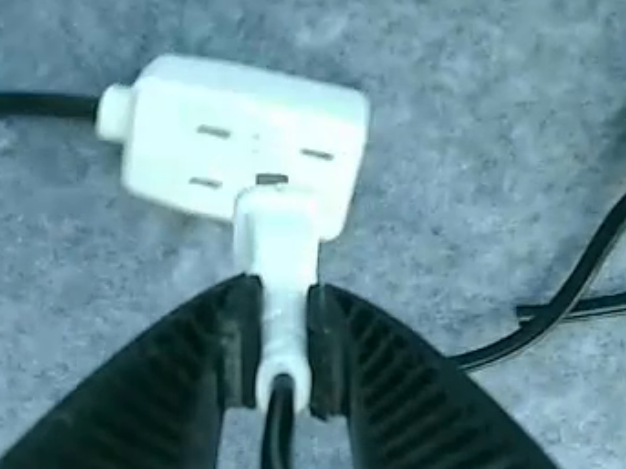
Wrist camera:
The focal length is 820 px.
How far away from the viewer does pixel (477, 249) sit?
A. 0.069 m
B. 0.118 m
C. 0.201 m
D. 0.040 m
Answer: C
How far away from the viewer does pixel (457, 15) sit?
A. 0.041 m
B. 0.085 m
C. 0.174 m
Answer: C
How far away from the viewer does the held plug seen at (280, 238) sit?
A. 1.138 m
B. 0.284 m
C. 0.142 m
D. 0.568 m
Answer: C
How far away from the viewer does pixel (20, 458) sit?
A. 0.091 m
B. 0.135 m
Answer: A
How far away from the viewer does pixel (187, 320) sit?
A. 0.027 m
B. 0.119 m
C. 0.056 m
Answer: B
